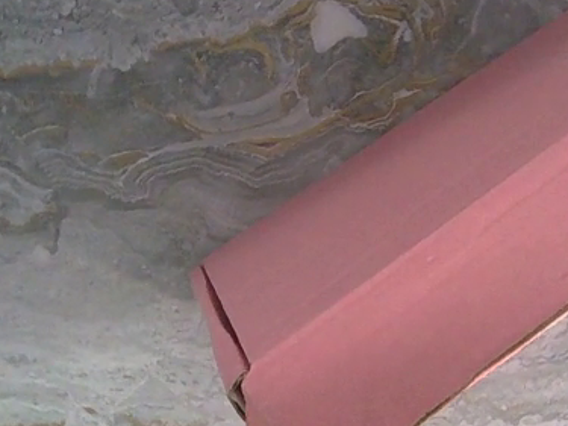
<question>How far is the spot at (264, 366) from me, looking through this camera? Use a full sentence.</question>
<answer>The camera sees the spot at (264, 366) at a depth of 9.2 centimeters.</answer>
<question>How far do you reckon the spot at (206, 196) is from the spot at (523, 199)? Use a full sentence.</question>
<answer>The distance from the spot at (206, 196) to the spot at (523, 199) is 14.4 centimeters.</answer>
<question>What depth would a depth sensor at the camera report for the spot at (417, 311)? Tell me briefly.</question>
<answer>The spot at (417, 311) sits 9.5 centimeters from the camera.</answer>
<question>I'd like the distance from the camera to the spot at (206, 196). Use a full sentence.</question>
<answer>The picture puts the spot at (206, 196) at a depth of 22.8 centimeters.</answer>
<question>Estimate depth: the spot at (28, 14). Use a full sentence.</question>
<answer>The estimated depth of the spot at (28, 14) from the camera is 21.4 centimeters.</answer>
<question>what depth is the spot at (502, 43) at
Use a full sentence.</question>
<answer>Seen from the camera, the spot at (502, 43) lies at a depth of 24.5 centimeters.</answer>
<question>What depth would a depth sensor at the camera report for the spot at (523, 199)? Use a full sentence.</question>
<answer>In camera coordinates, the spot at (523, 199) has a depth of 10.2 centimeters.</answer>
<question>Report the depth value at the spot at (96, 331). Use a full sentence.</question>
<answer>The picture puts the spot at (96, 331) at a depth of 22.3 centimeters.</answer>
